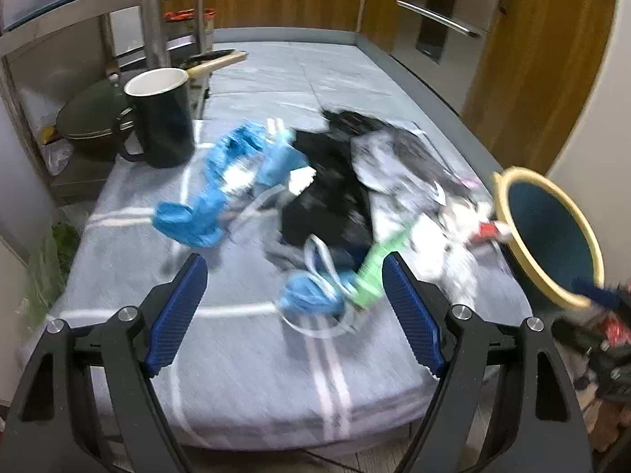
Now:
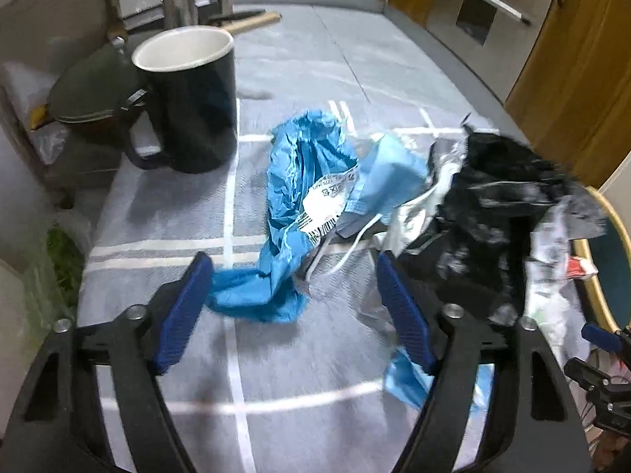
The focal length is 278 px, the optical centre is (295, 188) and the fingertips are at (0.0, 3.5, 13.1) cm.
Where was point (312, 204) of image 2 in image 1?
[230, 175]
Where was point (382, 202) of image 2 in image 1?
[283, 176]
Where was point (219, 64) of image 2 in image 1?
[177, 93]
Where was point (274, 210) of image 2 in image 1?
[209, 183]
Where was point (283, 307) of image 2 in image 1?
[205, 236]
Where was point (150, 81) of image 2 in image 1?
[135, 102]
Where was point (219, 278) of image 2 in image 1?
[161, 207]
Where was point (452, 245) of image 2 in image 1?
[313, 189]
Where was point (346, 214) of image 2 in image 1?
[259, 185]
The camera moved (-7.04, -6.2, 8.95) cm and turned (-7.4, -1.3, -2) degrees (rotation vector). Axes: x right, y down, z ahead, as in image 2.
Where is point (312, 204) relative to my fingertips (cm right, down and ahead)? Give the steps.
Match in image 1: (230, 175)
Lens distortion: small
Without the rotation = (230, 175) rotated by (7.4, 1.3, 2) degrees = (237, 137)
Shift in x = 237 - 312 = -75 px
Pixels from centre = 237 - 295 = -58 px
Depth = (focal length · move right - pixels from centre · move ahead) / shift = (278 · (-7.04) - (-58) · 8.95) / (-75) = (-1957.12 - (-519.1)) / (-75) = -1438.02 / (-75) = 19.2 cm
Right of the camera = (x - centre x) · depth / focal length = (312 - 295) · 19.2 / 278 = 1.2 cm
Down from the camera = (y - centre y) · depth / focal length = (204 - 188) · 19.2 / 278 = 1.1 cm
From the fingertips = (right, down, depth) - fingertips = (1.2, 1.1, 19.2) - (0.0, 3.5, 13.1) = (1.2, -2.4, 6.1) cm
Would closing now pinch that exact spot? no
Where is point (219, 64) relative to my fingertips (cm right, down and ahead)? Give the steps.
Match in image 1: (177, 93)
Lens distortion: too large to triangulate
Depth by eye ≈ 18.0 cm
Right of the camera ≈ -5.4 cm
Down from the camera ≈ -8.9 cm
From the fingertips = (right, down, depth) - fingertips = (-5.4, -8.9, 18.0) - (0.0, 3.5, 13.1) = (-5.4, -12.4, 4.9) cm
Would closing now pinch that exact spot? no
